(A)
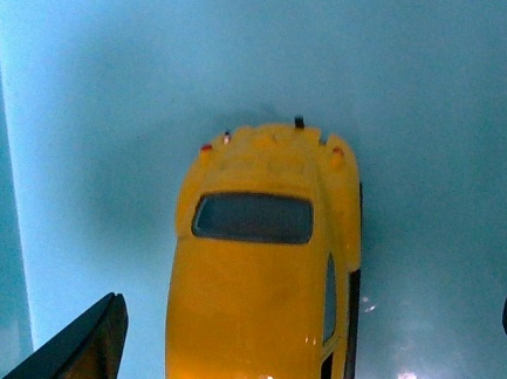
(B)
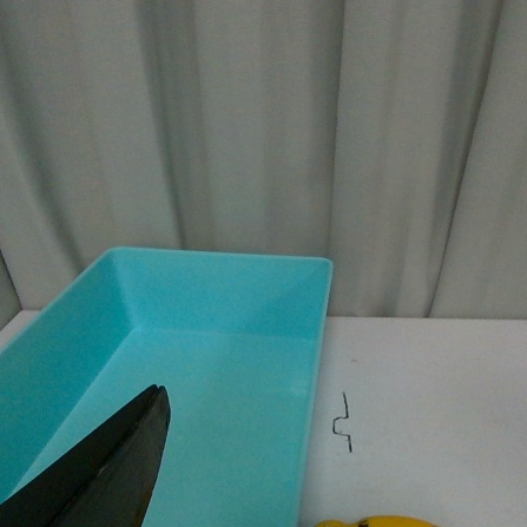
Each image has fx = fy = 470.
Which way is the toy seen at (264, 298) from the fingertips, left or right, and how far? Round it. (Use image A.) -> Left by 0.01m.
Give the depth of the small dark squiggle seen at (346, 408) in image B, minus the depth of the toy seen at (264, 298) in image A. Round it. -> 0.36m.
